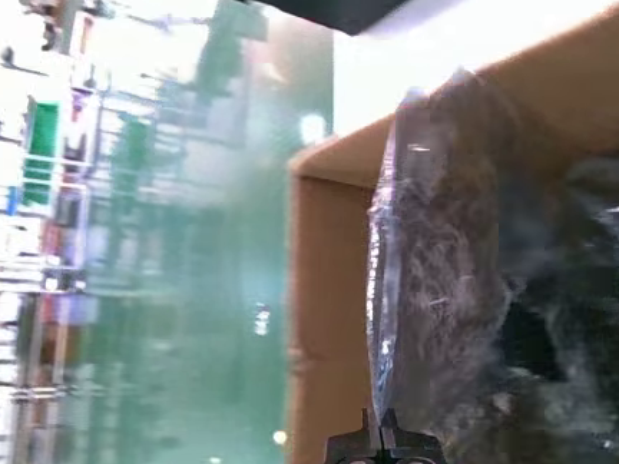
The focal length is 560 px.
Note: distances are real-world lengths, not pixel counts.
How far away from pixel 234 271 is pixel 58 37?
259.8 centimetres

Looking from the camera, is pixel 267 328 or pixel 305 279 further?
pixel 267 328

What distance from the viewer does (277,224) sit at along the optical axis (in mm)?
2408

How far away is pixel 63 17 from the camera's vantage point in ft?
13.512

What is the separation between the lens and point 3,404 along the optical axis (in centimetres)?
581.2

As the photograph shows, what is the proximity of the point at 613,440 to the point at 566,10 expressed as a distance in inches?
10.26

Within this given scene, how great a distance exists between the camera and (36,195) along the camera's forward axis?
234.96 inches

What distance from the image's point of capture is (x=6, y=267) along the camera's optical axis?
597.8 cm

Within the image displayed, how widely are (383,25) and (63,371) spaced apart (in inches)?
242.00

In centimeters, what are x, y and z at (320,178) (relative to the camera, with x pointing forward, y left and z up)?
(32.3, -0.7, 3.1)

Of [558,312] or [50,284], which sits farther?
[50,284]

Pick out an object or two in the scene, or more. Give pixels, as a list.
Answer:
- packaging (533, 338)

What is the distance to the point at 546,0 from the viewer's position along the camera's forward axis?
0.363m

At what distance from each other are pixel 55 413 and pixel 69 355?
2.056ft

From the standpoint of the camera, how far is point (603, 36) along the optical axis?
0.167 metres

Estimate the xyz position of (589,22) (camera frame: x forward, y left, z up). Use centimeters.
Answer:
(16.2, -8.5, 6.4)

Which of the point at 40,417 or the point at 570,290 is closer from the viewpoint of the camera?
the point at 570,290

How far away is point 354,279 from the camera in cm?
32.3
